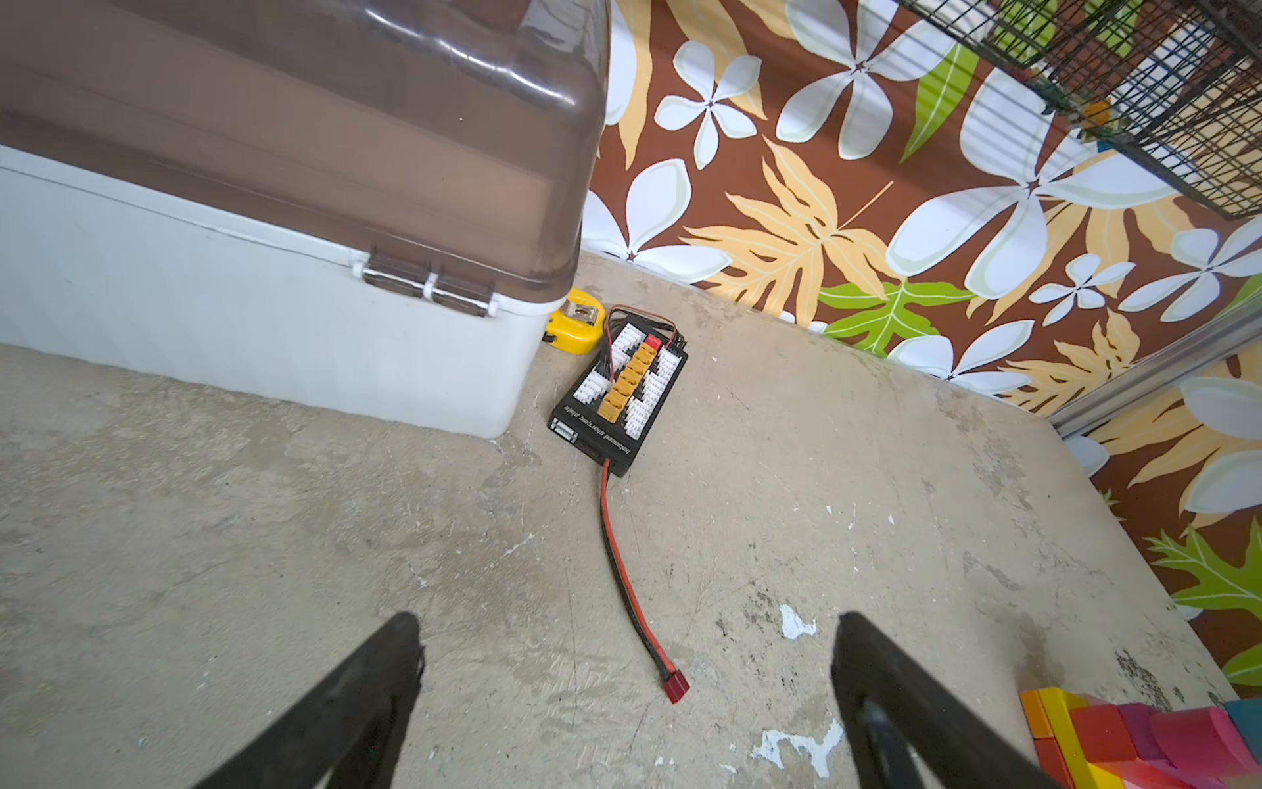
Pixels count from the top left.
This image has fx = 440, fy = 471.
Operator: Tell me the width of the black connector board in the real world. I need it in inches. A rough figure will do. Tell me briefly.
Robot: 3 in, roughly.
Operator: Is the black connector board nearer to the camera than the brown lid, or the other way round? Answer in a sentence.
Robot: That's the brown lid.
